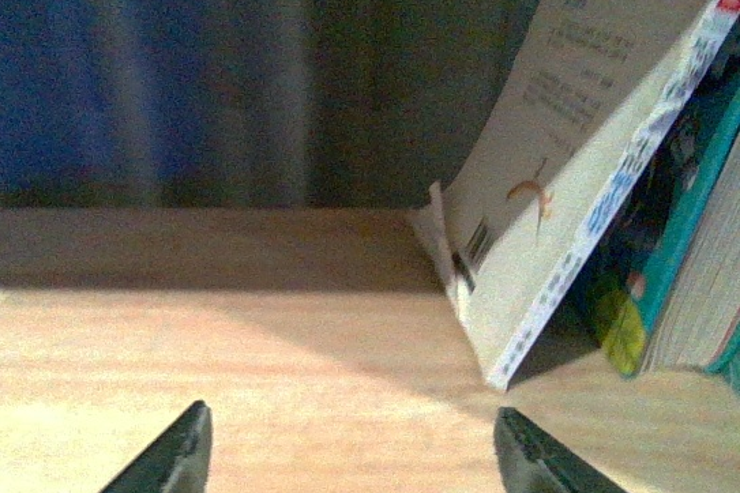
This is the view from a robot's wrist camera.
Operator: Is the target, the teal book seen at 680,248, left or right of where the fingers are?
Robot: Right
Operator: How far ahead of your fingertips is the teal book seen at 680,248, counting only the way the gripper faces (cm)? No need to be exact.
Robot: 11 cm
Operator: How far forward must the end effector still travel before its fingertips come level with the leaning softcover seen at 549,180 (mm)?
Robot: 136 mm
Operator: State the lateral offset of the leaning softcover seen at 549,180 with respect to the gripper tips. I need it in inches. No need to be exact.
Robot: Right by 4 in
